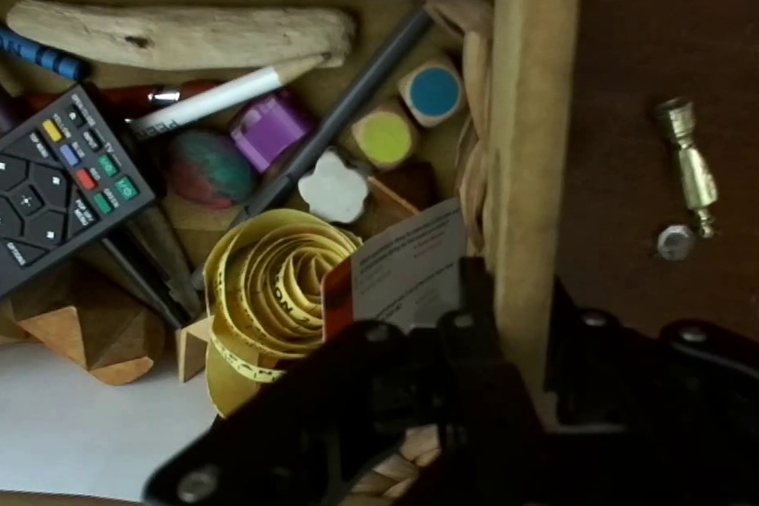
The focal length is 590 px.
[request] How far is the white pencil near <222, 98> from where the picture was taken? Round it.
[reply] Roughly 21 centimetres from the viewpoint.
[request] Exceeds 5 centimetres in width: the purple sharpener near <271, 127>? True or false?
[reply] False
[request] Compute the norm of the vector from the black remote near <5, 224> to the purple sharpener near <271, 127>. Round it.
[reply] Around 10 centimetres, point to point.
